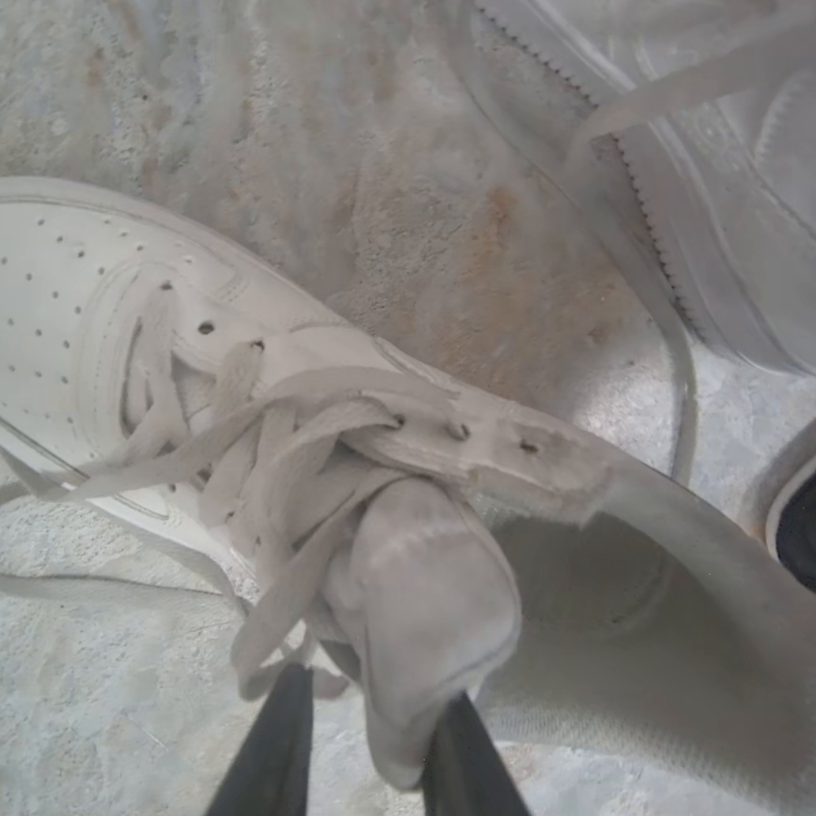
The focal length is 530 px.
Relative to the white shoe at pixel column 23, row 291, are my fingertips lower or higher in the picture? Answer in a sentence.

In the picture, the fingertips appear lower than the white shoe at pixel column 23, row 291.

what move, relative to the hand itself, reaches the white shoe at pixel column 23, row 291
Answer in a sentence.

For the jaws to reach the white shoe at pixel column 23, row 291, they need to travel 99 mm to the left, 40 mm up and 85 mm forward.

